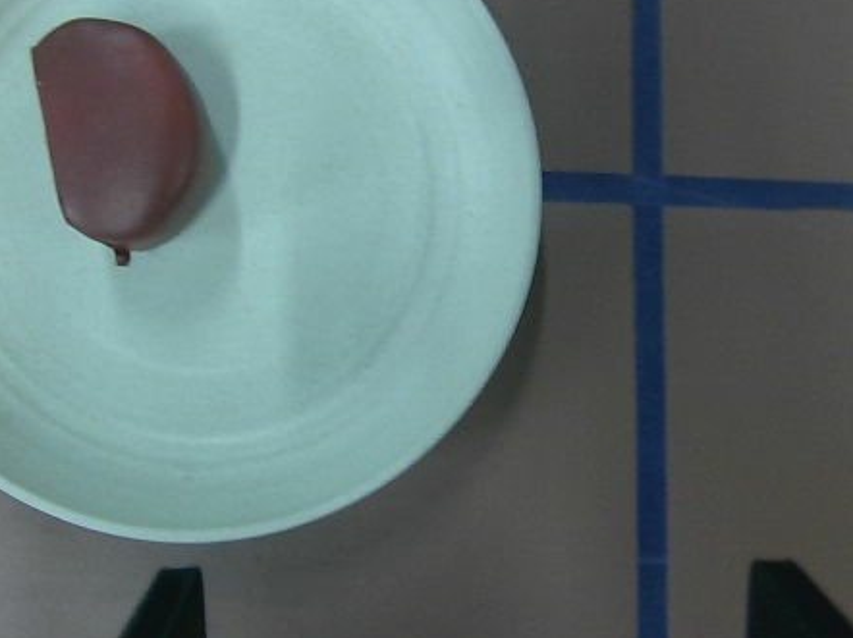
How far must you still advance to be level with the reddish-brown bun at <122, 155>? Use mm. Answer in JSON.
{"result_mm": 85}
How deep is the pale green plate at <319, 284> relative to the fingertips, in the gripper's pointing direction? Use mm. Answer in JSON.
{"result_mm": 120}
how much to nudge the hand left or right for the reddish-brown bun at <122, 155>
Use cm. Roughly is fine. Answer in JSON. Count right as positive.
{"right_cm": -9}
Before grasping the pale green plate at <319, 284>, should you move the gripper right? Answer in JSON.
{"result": false}
